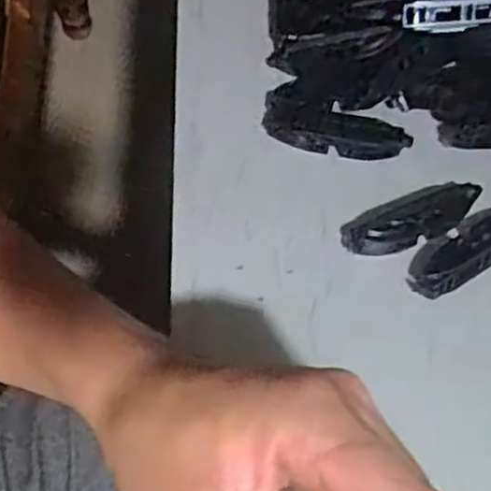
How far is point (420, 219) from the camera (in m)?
0.383
